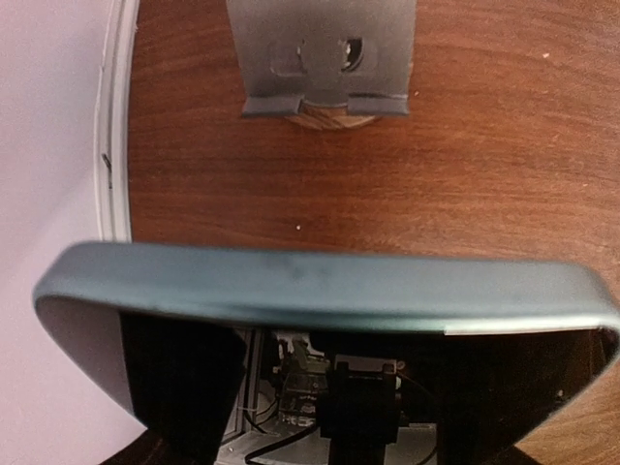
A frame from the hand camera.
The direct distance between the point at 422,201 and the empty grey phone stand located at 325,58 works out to 9.9 centimeters.
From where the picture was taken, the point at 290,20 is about 9.7 centimeters away.
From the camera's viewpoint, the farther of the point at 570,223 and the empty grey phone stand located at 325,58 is the point at 570,223.
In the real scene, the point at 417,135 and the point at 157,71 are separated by 16.4 centimeters, point to point.
